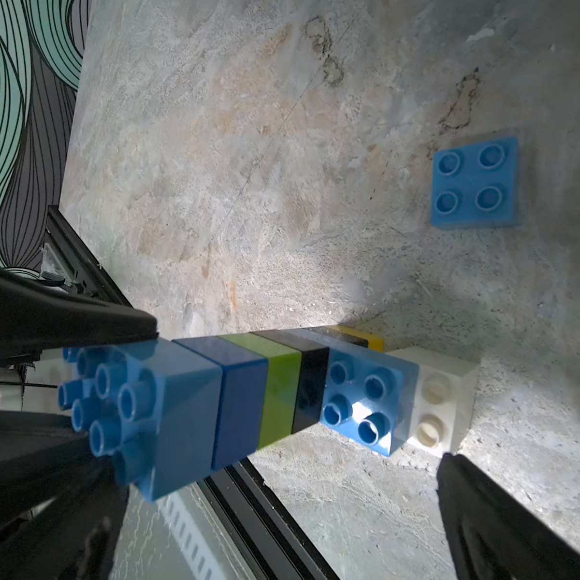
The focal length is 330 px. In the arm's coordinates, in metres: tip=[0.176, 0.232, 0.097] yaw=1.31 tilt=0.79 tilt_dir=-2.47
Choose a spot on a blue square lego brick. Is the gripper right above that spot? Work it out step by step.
Blue square lego brick: at (473, 194)
Going straight down, the gripper lands at: (350, 420)
Error right in the picture ≈ 0.035 m
Error up in the picture ≈ 0.085 m
Picture right, in the arm's axes = (cos(yaw), sin(yaw)) = (cos(1.31), sin(1.31)) = (0.258, 0.966)
Picture up, in the arm's axes = (-sin(yaw), cos(yaw)) = (-0.966, 0.258)
Move = error right × picture right + error up × picture up = 0.035 × (0.258, 0.966) + 0.085 × (-0.966, 0.258) = (-0.073, 0.056) m
Goal = tip + move = (0.176, 0.232) + (-0.073, 0.056) = (0.103, 0.288) m
Length of the move = √((-0.073)² + 0.056²) = 0.092 m
Lined up (within 0.02 m)? 0.092 ≥ 0.02, so no
